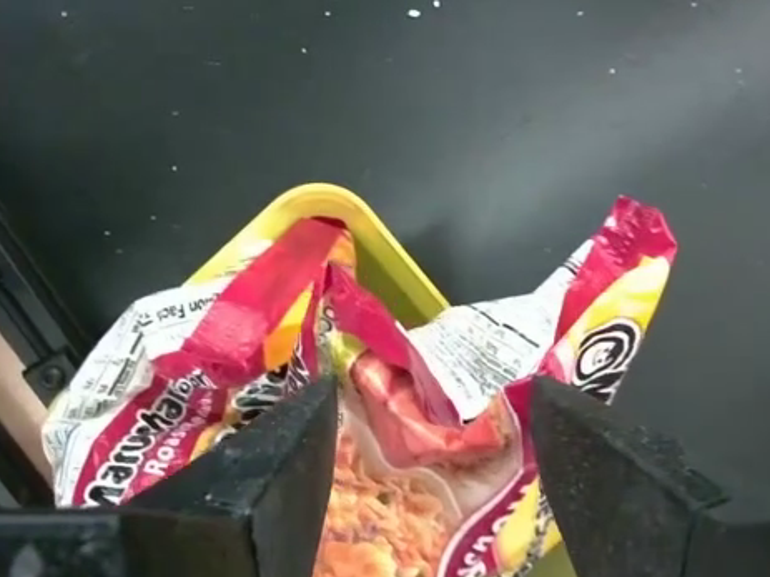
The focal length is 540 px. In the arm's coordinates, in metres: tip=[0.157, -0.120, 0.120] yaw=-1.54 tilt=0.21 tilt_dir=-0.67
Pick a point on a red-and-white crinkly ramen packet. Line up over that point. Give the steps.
Red-and-white crinkly ramen packet: at (516, 360)
Going straight down, the gripper lands at: (428, 386)
Gap right in the image ≈ 0.020 m
Gap up in the image ≈ 0.004 m
Image right, in the arm's axes = (cos(yaw), sin(yaw)) = (cos(-1.54), sin(-1.54)) = (0.031, -1.000)
Image up, in the arm's axes = (-sin(yaw), cos(yaw)) = (1.000, 0.031)
Move = gap right * image right + gap up * image up = 0.020 * (0.031, -1.000) + 0.004 * (1.000, 0.031) = (0.005, -0.020) m
Goal = tip + move = (0.157, -0.120) + (0.005, -0.020) = (0.162, -0.140) m
Distance to move = sqrt(0.005^2 + (-0.020)^2) = 0.021 m
Lined up to begin with (within 0.02 m)? 0.021 >= 0.02, so no
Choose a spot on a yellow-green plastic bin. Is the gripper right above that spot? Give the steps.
Yellow-green plastic bin: at (380, 251)
Going straight down, the gripper lands at: (428, 386)
Gap right in the image ≈ -0.003 m
Gap up in the image ≈ 0.024 m
Image right, in the arm's axes = (cos(yaw), sin(yaw)) = (cos(-1.54), sin(-1.54)) = (0.031, -1.000)
Image up, in the arm's axes = (-sin(yaw), cos(yaw)) = (1.000, 0.031)
Move = gap right * image right + gap up * image up = -0.003 * (0.031, -1.000) + 0.024 * (1.000, 0.031) = (0.024, 0.004) m
Goal = tip + move = (0.157, -0.120) + (0.024, 0.004) = (0.181, -0.116) m
Distance to move = sqrt(0.024^2 + 0.004^2) = 0.024 m
Lined up (within 0.02 m)? 0.024 >= 0.02, so no
